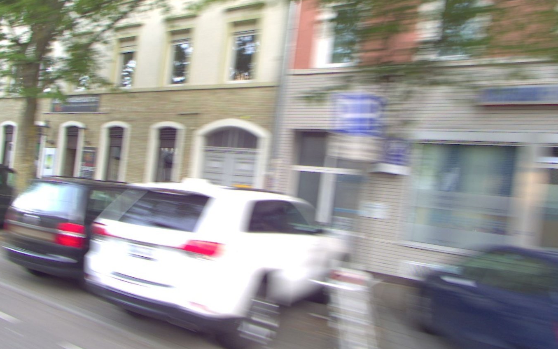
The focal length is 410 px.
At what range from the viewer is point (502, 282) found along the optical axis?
175 inches

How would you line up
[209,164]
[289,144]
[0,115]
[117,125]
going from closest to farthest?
[289,144]
[209,164]
[117,125]
[0,115]

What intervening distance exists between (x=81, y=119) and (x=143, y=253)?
13354 millimetres

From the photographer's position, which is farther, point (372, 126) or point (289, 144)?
point (289, 144)

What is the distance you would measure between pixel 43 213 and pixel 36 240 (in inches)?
14.9

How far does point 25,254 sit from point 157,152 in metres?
8.51

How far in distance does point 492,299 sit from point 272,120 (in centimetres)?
814

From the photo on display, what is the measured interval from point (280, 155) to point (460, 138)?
4320 mm

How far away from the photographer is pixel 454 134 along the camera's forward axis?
377 inches

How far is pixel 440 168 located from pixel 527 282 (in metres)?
5.81

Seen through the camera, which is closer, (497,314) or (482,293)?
(497,314)

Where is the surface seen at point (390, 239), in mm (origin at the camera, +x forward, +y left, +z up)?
(9847, -2598, -1485)

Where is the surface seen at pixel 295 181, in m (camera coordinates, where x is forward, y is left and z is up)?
(11.59, -0.43, -0.20)

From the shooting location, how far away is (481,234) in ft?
29.9

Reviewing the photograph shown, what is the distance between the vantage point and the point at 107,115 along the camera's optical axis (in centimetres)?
1460

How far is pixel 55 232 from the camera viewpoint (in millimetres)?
5325

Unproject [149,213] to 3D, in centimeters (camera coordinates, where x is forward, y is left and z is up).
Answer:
(407, 134, -38)

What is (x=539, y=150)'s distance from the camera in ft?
29.1

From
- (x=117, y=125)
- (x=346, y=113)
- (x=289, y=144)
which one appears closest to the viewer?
(x=346, y=113)

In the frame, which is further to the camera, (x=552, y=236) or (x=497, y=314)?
(x=552, y=236)

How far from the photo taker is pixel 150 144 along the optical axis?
1353cm

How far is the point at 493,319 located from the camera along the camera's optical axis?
4187mm

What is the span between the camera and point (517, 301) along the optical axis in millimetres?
4009
